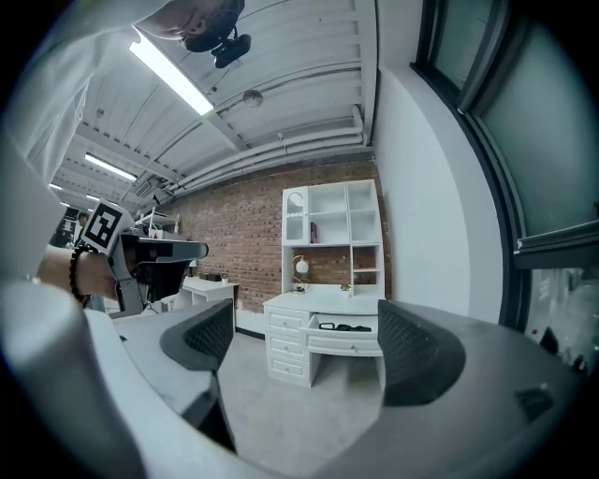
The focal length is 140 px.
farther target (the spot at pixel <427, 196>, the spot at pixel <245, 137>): the spot at pixel <245, 137>
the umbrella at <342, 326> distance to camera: 0.82 m
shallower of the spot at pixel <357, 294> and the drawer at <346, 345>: the drawer at <346, 345>
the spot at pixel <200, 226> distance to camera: 2.45 m
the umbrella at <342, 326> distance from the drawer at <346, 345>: 0.17 m
